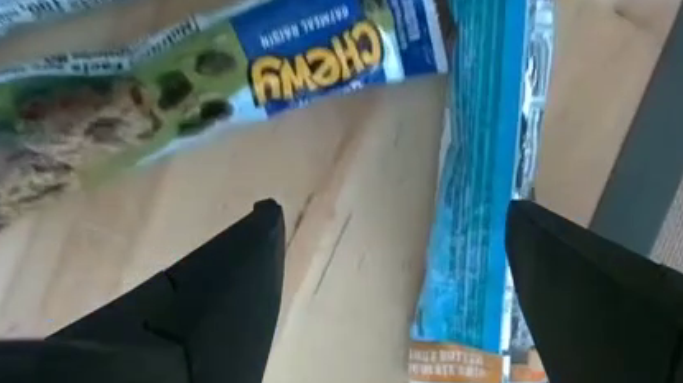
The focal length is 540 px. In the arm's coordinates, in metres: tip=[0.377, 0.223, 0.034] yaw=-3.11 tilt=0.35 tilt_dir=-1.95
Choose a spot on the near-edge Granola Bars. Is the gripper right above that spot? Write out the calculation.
Near-edge Granola Bars: at (147, 92)
Spot straight below the gripper: (373, 198)
Offset right in the image: about -0.054 m
Offset up in the image: about 0.028 m
Image right, in the arm's axes = (cos(yaw), sin(yaw)) = (cos(-3.11), sin(-3.11)) = (-1.000, -0.032)
Image up, in the arm's axes = (-sin(yaw), cos(yaw)) = (0.032, -1.000)
Move = offset right * image right + offset up * image up = -0.054 * (-1.000, -0.032) + 0.028 * (0.032, -1.000) = (0.055, -0.026) m
Target = tip + move = (0.377, 0.223) + (0.055, -0.026) = (0.432, 0.197) m
Length of the move = sqrt(0.055^2 + (-0.026)^2) = 0.061 m
Lined up (within 0.02 m)? 0.061 >= 0.02, so no
